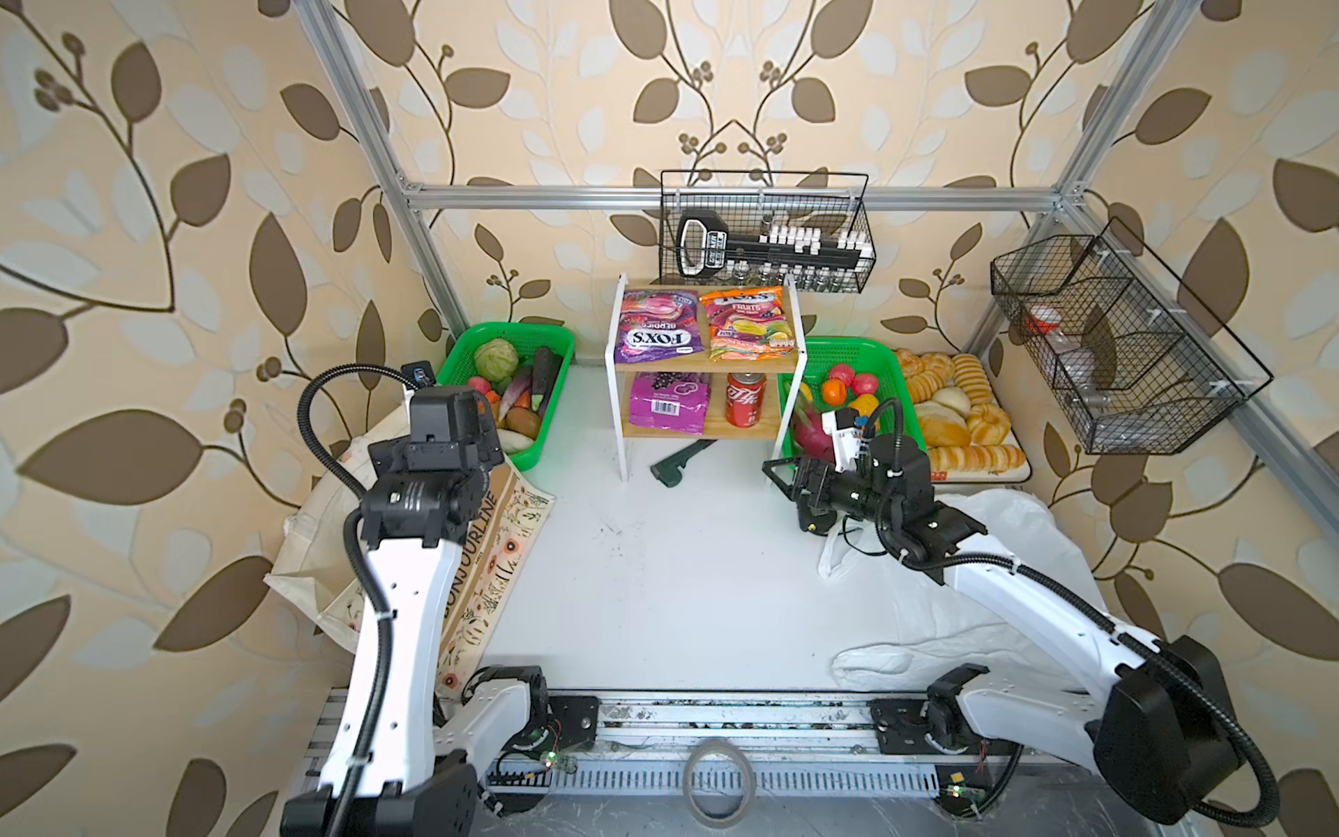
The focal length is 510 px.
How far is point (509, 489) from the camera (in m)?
0.91
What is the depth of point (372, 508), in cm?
43.7
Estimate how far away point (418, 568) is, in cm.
42.0
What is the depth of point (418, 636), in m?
0.40
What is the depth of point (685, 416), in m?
0.86
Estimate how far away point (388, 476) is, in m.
0.46
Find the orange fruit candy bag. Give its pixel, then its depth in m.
(743, 328), 0.770 m
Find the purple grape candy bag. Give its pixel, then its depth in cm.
(671, 401), 85.5 cm
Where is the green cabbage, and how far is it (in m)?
(496, 360), 1.122 m
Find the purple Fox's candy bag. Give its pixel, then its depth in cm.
(647, 329), 77.8 cm
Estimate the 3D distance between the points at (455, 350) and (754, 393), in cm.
70.1
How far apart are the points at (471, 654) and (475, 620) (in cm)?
5.0
